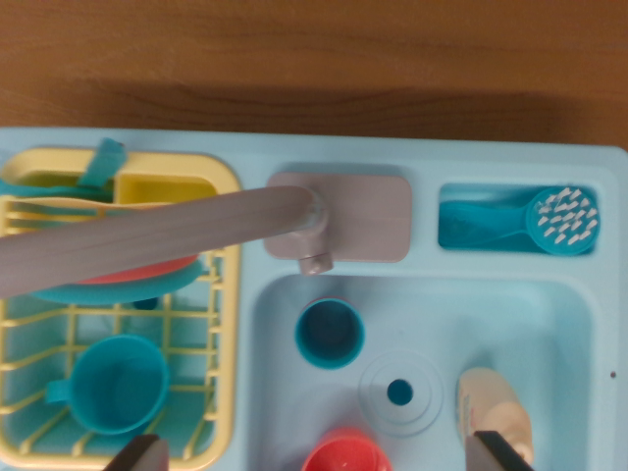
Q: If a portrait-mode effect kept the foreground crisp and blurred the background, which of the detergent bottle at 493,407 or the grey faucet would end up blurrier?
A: the detergent bottle
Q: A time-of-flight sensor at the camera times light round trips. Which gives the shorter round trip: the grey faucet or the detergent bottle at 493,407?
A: the grey faucet
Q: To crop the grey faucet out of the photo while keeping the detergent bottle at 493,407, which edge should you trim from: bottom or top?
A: top
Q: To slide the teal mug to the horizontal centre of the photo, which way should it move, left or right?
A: right
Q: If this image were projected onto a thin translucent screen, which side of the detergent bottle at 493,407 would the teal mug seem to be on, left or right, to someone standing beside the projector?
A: left
